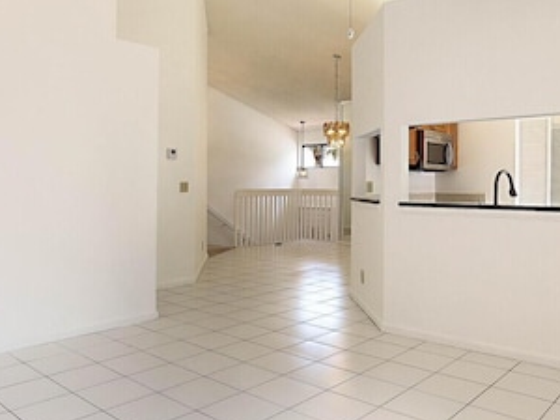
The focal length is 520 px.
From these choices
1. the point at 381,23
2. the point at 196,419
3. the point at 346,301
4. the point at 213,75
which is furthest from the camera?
the point at 213,75

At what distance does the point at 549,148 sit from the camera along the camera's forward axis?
5.78 metres

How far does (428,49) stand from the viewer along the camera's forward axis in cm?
387

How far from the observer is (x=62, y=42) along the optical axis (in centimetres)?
388

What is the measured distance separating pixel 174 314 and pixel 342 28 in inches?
182

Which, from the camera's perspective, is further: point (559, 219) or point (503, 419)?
point (559, 219)

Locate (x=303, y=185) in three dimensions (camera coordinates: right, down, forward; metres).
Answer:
(0.61, -0.67, 13.71)

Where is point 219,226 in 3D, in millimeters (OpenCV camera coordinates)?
(-1408, 361, 11852)

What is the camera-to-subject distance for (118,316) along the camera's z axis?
438 centimetres

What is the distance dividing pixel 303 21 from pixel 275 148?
627cm

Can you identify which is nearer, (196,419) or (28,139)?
(196,419)

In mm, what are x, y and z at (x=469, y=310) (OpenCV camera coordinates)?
(1373, 724, 3807)

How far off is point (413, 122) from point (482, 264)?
1185mm

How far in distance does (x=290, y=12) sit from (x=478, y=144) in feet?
9.93

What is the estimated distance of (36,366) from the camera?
3426 millimetres

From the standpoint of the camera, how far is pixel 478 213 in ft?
12.2

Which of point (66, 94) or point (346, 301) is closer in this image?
point (66, 94)

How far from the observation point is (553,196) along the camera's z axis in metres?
5.71

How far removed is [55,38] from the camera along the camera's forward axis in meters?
3.84

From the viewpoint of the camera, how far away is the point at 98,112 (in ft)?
13.4

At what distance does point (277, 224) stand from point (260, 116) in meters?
3.63

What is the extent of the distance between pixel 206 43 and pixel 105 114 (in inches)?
176

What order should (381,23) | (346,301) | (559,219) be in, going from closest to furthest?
1. (559,219)
2. (381,23)
3. (346,301)
